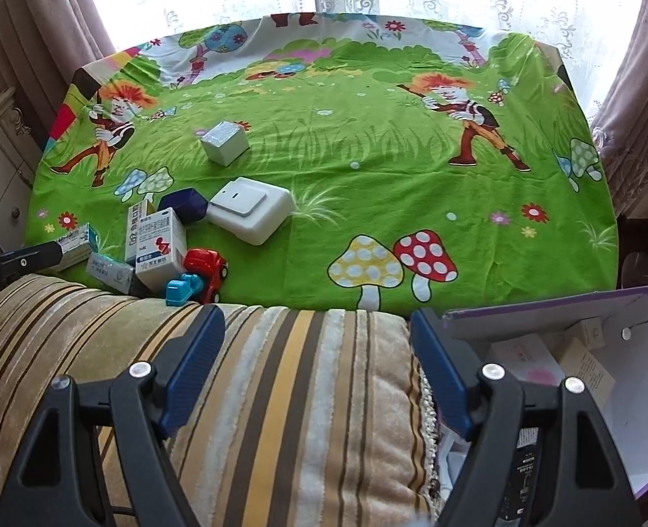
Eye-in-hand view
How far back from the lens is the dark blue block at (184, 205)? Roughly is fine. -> The dark blue block at (184, 205) sits about 28 centimeters away.
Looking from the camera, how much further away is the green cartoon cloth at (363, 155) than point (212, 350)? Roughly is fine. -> Close to 24 centimeters.
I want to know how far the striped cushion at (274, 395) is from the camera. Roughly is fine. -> About 15 centimeters from the camera.
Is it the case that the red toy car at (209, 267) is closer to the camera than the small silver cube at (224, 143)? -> yes
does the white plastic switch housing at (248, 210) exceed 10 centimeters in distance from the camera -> yes
